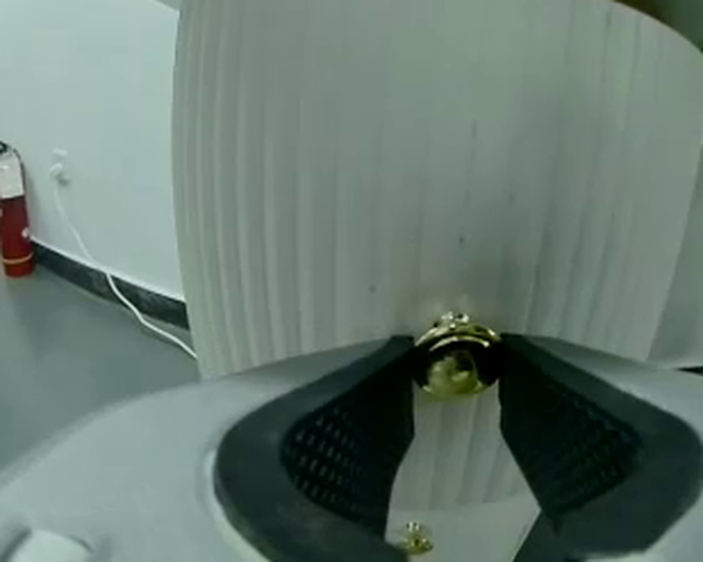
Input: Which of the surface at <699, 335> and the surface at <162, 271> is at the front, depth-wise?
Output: surface at <699, 335>
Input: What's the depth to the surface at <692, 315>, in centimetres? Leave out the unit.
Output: 58.4
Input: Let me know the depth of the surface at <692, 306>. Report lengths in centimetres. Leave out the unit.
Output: 57.3
